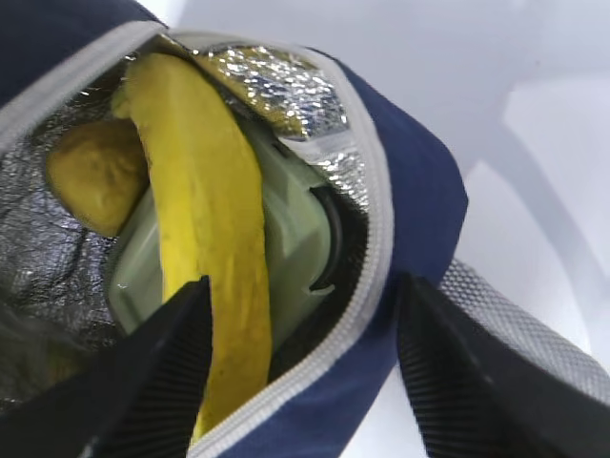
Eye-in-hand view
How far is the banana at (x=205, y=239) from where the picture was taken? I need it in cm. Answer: 16.9 centimetres
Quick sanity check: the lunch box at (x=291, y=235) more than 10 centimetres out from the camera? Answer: yep
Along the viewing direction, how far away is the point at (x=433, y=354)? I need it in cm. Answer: 9.5 centimetres
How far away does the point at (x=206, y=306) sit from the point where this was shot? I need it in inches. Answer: 4.5 inches
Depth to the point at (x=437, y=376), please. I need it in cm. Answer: 9.3 centimetres
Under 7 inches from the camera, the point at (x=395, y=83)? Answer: nope
